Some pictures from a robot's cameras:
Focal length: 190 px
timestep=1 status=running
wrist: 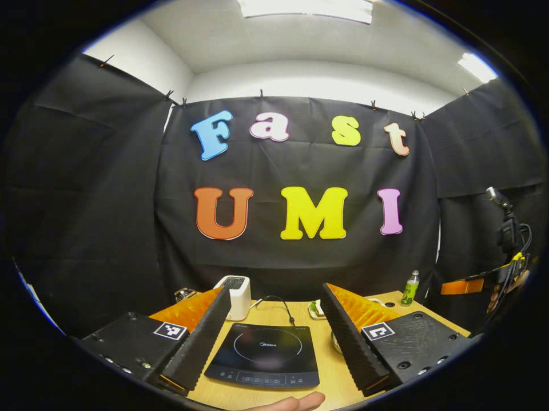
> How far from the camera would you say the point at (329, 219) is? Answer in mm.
Approximately 881 mm.
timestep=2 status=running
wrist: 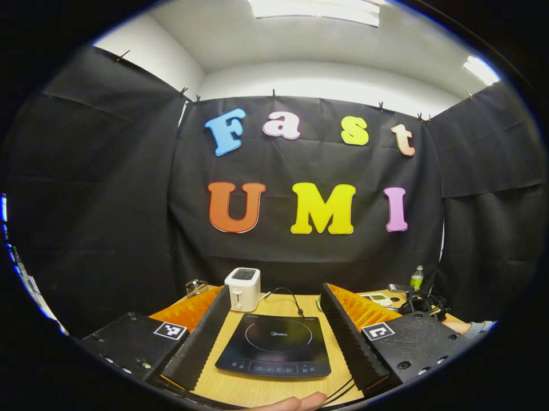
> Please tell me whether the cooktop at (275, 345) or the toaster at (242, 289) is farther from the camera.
The toaster.
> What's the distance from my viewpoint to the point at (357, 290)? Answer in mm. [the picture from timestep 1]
Approximately 811 mm.
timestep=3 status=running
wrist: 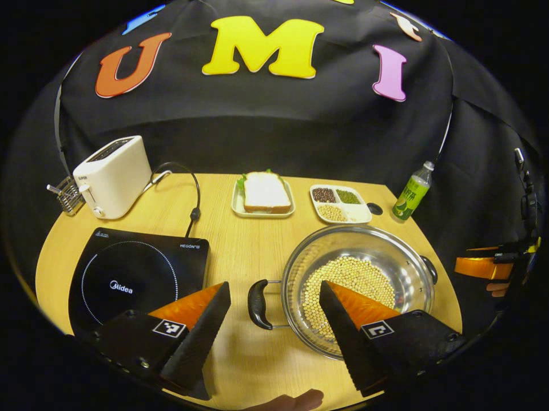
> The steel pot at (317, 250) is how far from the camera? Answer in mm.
Approximately 269 mm.
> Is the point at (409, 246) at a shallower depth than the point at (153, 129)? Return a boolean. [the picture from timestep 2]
False
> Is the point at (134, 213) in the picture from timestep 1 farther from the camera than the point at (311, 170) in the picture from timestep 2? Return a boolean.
False
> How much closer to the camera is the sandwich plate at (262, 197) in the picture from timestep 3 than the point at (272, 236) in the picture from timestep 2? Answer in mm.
523 mm.
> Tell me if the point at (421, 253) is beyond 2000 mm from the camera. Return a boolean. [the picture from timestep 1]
False
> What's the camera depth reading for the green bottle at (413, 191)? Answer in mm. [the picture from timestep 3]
Approximately 342 mm.
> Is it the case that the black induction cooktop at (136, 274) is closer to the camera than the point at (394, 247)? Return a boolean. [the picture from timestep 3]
True
